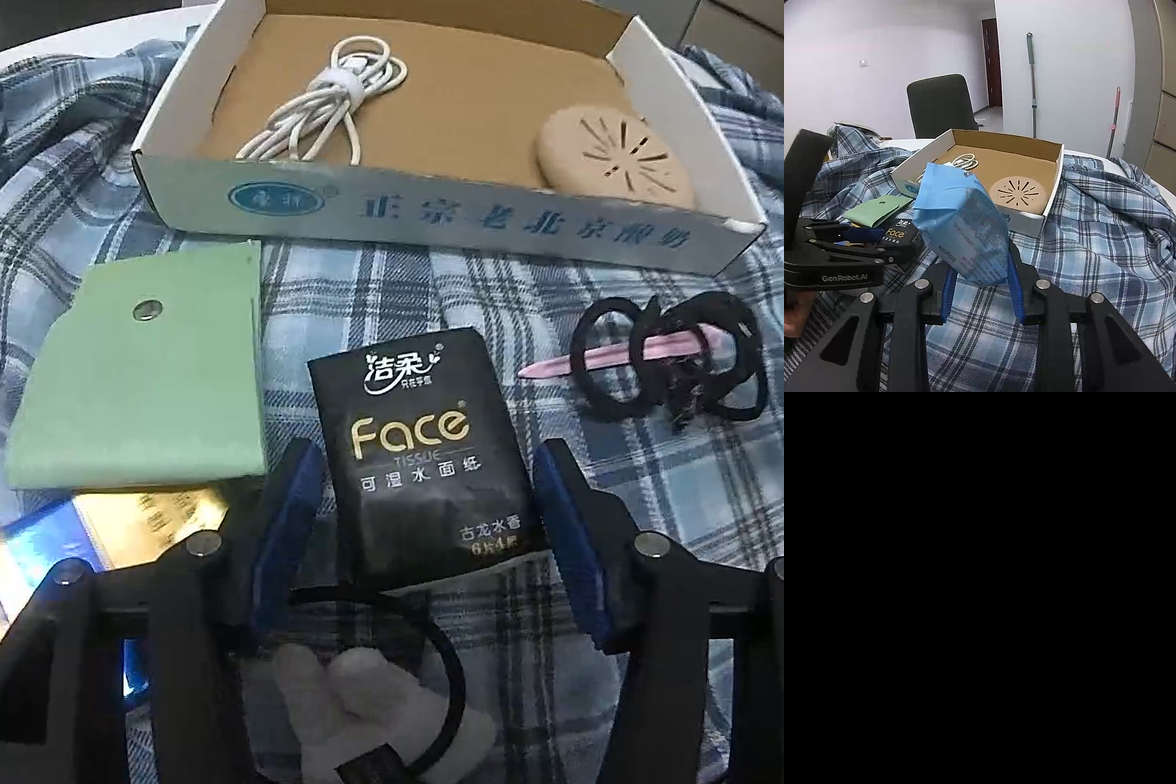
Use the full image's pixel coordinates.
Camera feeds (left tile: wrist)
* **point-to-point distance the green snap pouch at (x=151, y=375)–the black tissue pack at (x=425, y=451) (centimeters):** 7.4
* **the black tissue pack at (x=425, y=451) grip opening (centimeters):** 4.7
